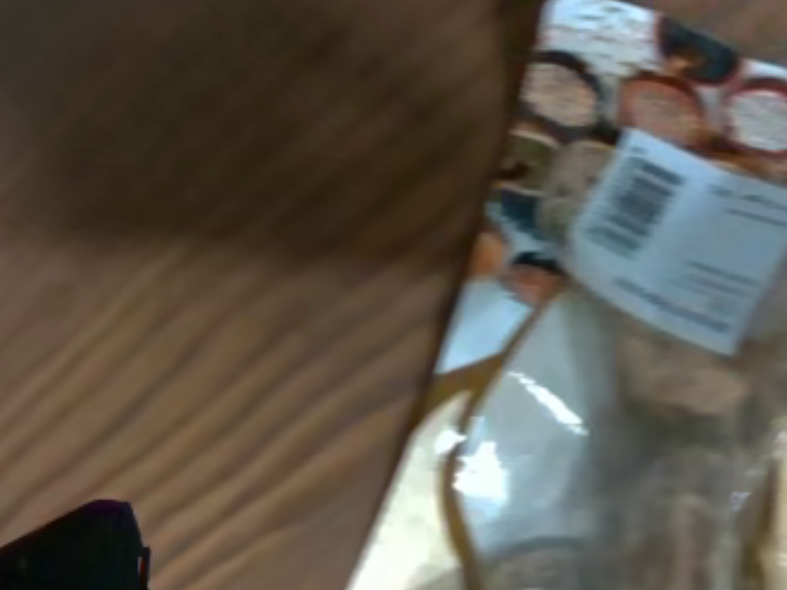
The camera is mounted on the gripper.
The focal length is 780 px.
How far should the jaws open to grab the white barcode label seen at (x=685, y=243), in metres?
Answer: 0.049 m
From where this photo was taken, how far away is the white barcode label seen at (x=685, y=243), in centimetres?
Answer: 17.8 cm
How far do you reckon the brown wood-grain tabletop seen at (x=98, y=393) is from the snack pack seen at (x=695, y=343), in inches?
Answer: 6.4 in
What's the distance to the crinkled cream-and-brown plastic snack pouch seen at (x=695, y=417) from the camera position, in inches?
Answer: 6.8 in
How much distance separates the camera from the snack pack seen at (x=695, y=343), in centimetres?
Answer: 16.9 cm
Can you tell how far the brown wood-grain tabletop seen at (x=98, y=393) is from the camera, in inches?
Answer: 8.5 in
